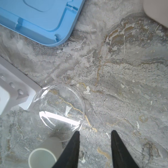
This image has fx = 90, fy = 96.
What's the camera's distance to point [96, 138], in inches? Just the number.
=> 6.6
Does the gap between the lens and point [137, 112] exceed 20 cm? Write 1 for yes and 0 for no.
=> 0
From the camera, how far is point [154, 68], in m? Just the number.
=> 0.138
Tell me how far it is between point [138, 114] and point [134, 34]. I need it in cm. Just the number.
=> 12.3
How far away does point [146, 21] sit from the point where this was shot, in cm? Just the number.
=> 13.4
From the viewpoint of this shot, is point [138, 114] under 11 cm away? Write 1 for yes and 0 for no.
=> 0
